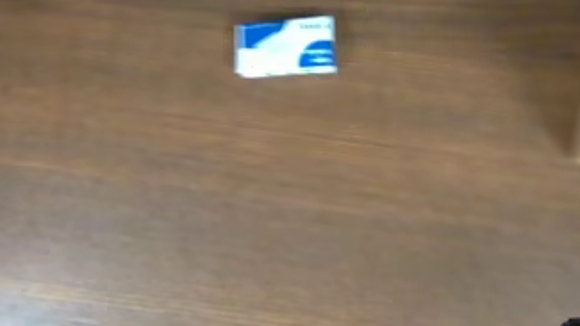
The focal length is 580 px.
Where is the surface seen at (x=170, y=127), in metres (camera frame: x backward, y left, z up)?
(-0.346, 0.072, 0.022)

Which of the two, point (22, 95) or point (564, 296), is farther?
point (22, 95)

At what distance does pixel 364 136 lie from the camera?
33.4 centimetres

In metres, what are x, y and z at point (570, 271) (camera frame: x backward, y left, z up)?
(-0.317, -0.152, -0.059)

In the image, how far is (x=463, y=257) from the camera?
32.3cm

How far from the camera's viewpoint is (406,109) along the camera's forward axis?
33.3 centimetres

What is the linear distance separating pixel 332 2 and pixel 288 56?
0.154 ft

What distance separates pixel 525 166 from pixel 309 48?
137 millimetres

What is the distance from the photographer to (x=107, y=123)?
35.0 centimetres

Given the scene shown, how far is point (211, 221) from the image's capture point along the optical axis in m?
0.34

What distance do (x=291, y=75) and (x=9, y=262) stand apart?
0.20 metres

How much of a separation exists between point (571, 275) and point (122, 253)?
25.4 cm

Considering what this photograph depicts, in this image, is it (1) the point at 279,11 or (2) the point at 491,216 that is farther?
(1) the point at 279,11

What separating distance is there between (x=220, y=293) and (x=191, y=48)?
0.15 meters

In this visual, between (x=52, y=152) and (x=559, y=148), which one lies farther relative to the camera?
(x=52, y=152)

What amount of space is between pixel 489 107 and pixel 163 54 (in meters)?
0.19

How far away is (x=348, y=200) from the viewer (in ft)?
1.09

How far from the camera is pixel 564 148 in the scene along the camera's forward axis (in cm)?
32.3

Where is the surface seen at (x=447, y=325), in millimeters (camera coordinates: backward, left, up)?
(-322, -86, -89)

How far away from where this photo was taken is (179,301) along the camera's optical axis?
33.7 cm

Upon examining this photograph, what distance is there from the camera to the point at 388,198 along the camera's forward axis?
1.082 feet
